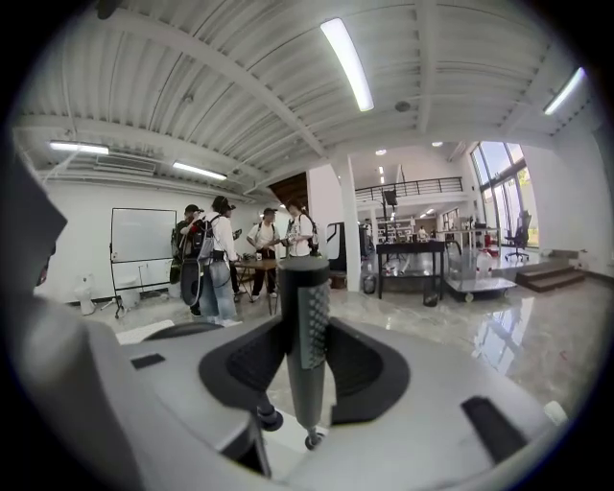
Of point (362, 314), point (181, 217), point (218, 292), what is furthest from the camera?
point (181, 217)

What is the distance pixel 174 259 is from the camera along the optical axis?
1702 mm

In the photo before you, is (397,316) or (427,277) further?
(427,277)

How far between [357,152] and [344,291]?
2698 mm

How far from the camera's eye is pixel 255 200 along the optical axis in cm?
444.4

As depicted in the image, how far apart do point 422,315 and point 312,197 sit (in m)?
2.94

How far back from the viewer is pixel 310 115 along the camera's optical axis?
180.9 cm

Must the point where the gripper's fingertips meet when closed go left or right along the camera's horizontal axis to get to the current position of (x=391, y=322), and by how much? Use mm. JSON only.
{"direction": "right", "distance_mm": 990}

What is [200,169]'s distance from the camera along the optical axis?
229.4cm

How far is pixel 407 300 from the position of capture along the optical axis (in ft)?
5.97

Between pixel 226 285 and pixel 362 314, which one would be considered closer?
pixel 226 285

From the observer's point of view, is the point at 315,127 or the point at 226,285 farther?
the point at 315,127

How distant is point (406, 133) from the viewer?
1946mm

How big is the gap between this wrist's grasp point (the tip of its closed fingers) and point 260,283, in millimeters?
2690

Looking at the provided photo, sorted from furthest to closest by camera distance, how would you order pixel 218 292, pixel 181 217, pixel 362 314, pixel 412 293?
pixel 181 217, pixel 412 293, pixel 362 314, pixel 218 292

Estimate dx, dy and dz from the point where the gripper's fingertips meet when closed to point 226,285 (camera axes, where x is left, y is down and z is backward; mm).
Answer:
(818, 399, -1260)

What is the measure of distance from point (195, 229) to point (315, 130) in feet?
7.78

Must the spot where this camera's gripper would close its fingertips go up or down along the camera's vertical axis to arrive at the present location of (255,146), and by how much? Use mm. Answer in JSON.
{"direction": "up", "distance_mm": 1946}

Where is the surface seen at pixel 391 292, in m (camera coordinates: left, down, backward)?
(-1.498, 0.882, -2.206)

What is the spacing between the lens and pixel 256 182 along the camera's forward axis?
147.55 inches

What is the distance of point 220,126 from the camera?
1738mm

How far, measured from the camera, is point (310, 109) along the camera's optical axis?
5.543ft

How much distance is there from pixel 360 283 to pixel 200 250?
255.2 centimetres

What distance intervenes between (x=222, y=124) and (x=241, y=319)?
2945 mm

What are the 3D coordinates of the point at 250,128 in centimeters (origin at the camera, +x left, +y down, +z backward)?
(91.7, -190.3, -196.0)

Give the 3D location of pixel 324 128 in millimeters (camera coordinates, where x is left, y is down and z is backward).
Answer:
(-336, -1993, -2135)

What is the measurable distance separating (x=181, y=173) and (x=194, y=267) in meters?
3.21
